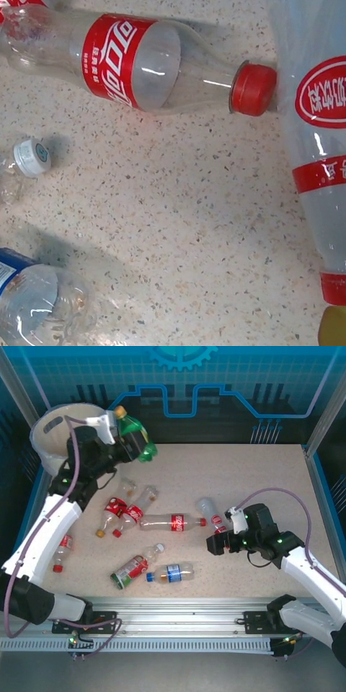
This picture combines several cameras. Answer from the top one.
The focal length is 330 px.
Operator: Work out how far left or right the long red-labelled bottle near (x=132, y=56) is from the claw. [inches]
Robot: Left 0.5 in.
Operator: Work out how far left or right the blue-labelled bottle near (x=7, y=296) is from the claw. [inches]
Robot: Left 3.8 in.
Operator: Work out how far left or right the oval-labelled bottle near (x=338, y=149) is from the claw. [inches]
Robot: Right 3.6 in.
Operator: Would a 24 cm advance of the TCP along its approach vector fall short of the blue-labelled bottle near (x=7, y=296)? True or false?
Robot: False.
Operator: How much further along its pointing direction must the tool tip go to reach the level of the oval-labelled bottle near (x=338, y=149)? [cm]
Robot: 8.9 cm.
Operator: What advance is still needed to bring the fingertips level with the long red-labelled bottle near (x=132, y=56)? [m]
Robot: 0.161 m.
